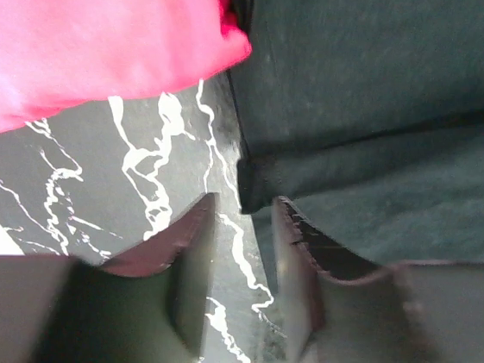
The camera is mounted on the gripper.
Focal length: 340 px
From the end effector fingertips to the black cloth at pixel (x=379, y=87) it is 8 centimeters.
